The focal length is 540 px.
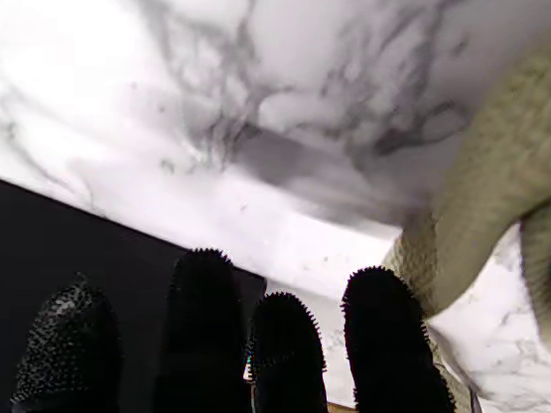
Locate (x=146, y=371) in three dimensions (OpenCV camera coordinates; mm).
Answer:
(-50, 65, 215)

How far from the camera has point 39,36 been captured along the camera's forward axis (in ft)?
0.429

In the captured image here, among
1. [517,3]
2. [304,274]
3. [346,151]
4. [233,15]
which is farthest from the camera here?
[304,274]

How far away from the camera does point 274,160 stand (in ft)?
0.507

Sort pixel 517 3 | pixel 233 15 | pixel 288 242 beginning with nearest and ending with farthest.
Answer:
pixel 517 3 → pixel 233 15 → pixel 288 242

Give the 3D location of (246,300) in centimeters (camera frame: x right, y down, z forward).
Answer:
(-1.2, 4.1, 23.8)

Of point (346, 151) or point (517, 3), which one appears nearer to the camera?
point (517, 3)

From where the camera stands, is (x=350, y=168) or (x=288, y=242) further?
(x=288, y=242)

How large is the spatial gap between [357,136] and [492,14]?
4.7cm

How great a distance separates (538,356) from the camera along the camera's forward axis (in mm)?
261

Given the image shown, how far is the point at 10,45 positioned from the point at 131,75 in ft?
0.097

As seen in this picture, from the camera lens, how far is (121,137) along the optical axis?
0.165 m

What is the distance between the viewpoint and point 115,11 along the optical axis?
0.117 meters

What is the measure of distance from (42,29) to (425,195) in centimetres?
10.3

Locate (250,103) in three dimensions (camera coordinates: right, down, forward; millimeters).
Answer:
(-6, -25, 133)

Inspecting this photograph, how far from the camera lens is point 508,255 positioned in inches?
6.74

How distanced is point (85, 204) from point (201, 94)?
0.103m

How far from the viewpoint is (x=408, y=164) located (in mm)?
139

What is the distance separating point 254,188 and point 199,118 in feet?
0.117

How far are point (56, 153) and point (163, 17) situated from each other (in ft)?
0.286

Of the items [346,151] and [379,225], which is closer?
[346,151]

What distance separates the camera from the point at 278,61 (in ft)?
0.386

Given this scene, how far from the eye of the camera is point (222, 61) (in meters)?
0.122
